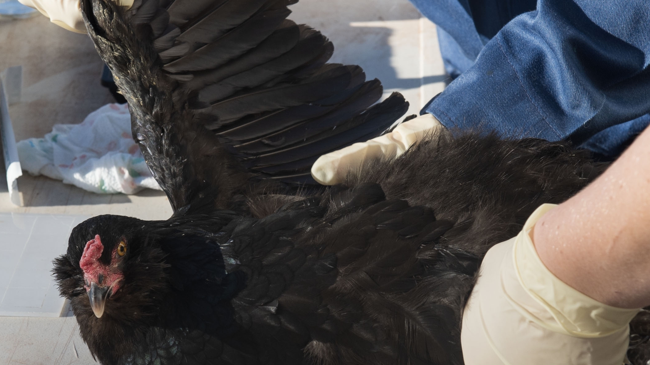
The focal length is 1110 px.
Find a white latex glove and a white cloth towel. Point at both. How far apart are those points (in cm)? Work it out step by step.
White latex glove: at (539, 330), depth: about 66.8 cm
White cloth towel: at (91, 153), depth: about 105.6 cm
Offset in the image plane: about 36.5 cm
Depth offset = 105.6 - 66.8 = 38.8 cm
Total distance = sqrt(offset in the image plane^2 + depth offset^2) = sqrt(36.5^2 + 38.8^2) = 53.3 cm
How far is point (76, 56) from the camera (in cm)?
126.5
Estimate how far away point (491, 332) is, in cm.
70.0
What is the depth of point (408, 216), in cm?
78.1
